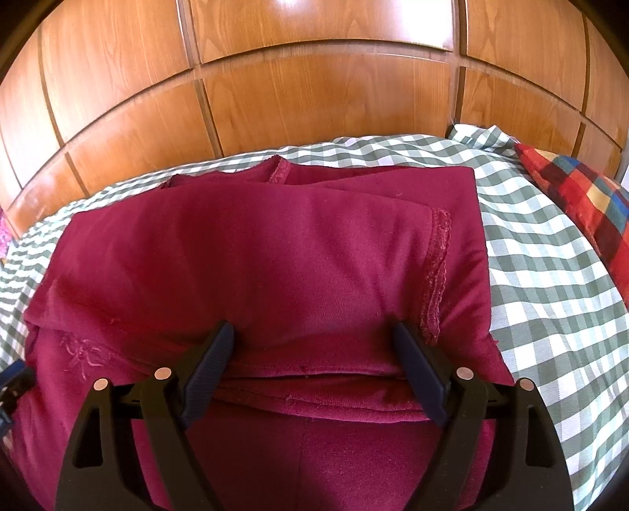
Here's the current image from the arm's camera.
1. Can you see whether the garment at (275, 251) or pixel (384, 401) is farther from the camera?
The garment at (275, 251).
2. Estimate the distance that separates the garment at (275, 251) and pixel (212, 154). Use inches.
12.9 in.
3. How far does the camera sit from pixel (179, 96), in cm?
27.1 cm.
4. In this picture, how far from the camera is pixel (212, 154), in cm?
35.5 cm.
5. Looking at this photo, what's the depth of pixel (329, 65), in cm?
25.3 cm.
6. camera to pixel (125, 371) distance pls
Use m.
0.103 m.
